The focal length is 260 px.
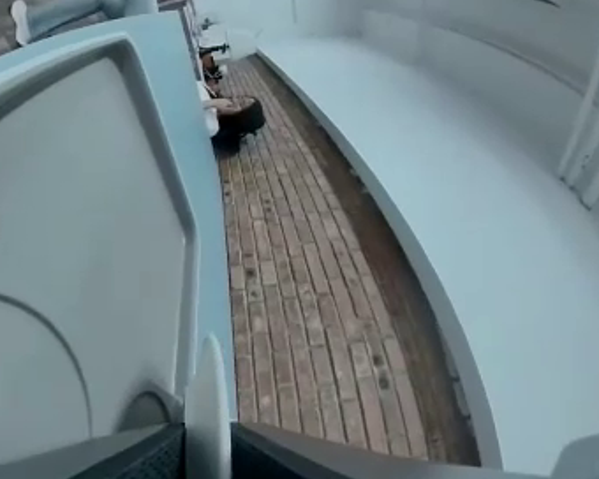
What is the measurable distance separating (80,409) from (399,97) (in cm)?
238.4

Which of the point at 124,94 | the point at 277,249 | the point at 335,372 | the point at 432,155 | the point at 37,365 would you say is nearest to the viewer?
the point at 37,365

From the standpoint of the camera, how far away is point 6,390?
35mm

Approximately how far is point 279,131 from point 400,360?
1.545 meters

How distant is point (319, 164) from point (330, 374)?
111.9cm

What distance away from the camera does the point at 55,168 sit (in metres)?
0.080

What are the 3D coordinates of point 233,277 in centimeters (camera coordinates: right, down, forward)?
(-24.1, 13.9, 97.3)

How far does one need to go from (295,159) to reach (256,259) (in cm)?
76.3

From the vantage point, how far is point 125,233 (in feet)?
0.468

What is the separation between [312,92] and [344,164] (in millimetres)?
807

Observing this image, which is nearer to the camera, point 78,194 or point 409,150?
point 78,194

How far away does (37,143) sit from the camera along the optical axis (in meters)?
0.070

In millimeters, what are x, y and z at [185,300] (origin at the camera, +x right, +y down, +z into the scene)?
(-111, 59, 244)

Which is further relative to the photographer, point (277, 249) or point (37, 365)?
point (277, 249)

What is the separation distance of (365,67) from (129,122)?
301.2 cm

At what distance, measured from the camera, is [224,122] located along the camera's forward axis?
144.1 cm

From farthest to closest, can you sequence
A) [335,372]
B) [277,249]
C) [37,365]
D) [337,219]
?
[337,219], [277,249], [335,372], [37,365]

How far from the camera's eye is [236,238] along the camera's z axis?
1.114 m

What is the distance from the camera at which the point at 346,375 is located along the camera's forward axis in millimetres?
768

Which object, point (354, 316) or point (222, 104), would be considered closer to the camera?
point (354, 316)

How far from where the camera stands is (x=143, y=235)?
172 mm

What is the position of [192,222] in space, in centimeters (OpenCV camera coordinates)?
(-12.3, -2.3, 30.2)

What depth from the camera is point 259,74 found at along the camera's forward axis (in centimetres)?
286.9
